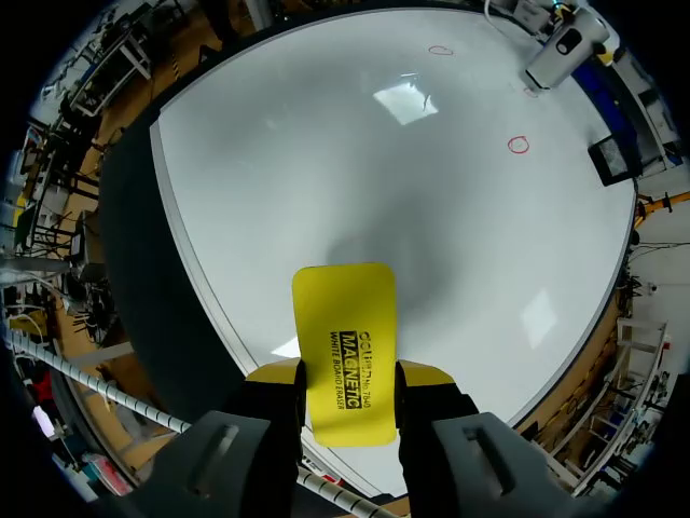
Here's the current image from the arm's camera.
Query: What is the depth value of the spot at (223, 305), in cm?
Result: 16.7 centimetres, roughly.
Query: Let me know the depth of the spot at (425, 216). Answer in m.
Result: 0.171 metres.
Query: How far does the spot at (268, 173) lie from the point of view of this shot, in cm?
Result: It's 17.2 centimetres away.
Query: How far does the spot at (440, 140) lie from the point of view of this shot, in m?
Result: Roughly 0.175 metres.
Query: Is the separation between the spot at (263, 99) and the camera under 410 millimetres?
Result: Yes.
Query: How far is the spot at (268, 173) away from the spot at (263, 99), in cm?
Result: About 9.5 centimetres apart.
